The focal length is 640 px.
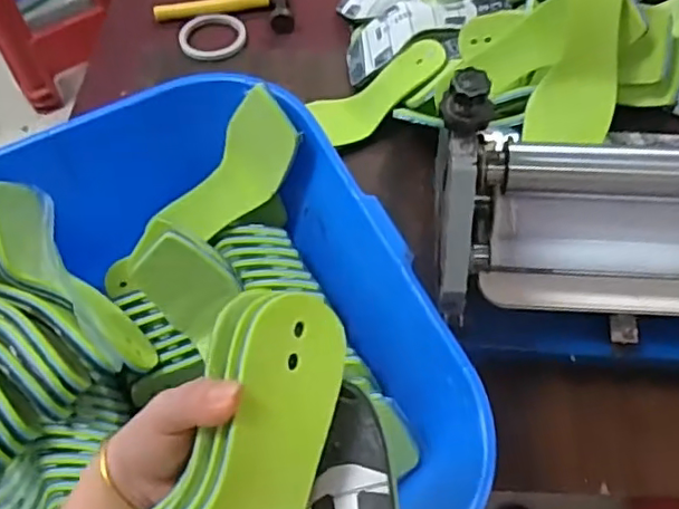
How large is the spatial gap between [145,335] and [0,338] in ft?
0.42

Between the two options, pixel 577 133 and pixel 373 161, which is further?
pixel 373 161

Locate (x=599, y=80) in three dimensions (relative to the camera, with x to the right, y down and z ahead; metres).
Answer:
(0.245, -0.164, 0.596)

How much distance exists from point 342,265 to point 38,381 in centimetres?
28.8

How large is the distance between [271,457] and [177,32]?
0.78 metres

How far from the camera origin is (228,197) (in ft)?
2.12

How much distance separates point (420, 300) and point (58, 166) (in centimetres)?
39.2

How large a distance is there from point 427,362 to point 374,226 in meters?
0.13

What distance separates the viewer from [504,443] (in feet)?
2.11

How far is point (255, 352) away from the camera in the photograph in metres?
0.33

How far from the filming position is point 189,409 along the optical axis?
32.6cm

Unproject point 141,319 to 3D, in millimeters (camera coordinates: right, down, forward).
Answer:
(-203, 67, 670)

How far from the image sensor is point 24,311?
1.943 feet

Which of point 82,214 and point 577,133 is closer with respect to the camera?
point 577,133

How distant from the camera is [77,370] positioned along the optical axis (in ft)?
1.95

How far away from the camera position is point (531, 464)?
0.63 metres

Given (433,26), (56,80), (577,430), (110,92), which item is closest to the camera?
(577,430)

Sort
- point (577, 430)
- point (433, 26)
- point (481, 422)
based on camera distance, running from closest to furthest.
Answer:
point (481, 422) < point (577, 430) < point (433, 26)

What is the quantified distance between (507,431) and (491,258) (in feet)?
0.61

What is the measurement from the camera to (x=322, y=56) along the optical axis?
899 millimetres

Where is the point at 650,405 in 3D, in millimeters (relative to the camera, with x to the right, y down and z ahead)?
(321, 156, 649)

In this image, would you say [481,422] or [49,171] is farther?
[49,171]

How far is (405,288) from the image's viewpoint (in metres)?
0.56
